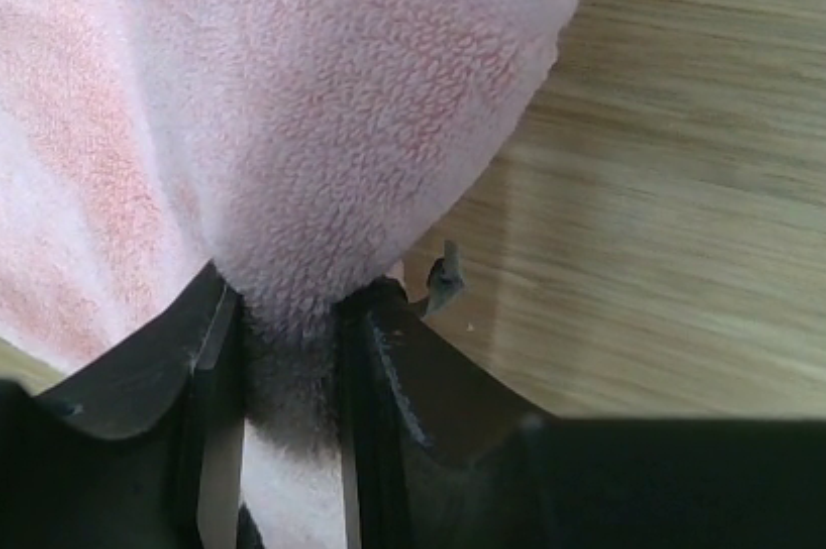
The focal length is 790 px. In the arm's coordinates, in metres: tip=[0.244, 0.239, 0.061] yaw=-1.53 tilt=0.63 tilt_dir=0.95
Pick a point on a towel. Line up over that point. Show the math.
Towel: pixel (73, 7)
Spot straight below the gripper: (402, 156)
Gap right in the picture ≈ -0.081 m
Gap up in the picture ≈ 0.028 m
Picture right, in the arm's axes = (cos(yaw), sin(yaw)) = (cos(-1.53), sin(-1.53)) = (0.041, -0.999)
Picture up, in the arm's axes = (-sin(yaw), cos(yaw)) = (0.999, 0.041)
Move = gap right × picture right + gap up × picture up = -0.081 × (0.041, -0.999) + 0.028 × (0.999, 0.041) = (0.025, 0.082) m
Target = tip + move = (0.244, 0.239) + (0.025, 0.082) = (0.269, 0.321) m
Length of the move = √(0.025² + 0.082²) = 0.086 m
Lined up before moving (within 0.02 m)? 0.086 ≥ 0.02, so no
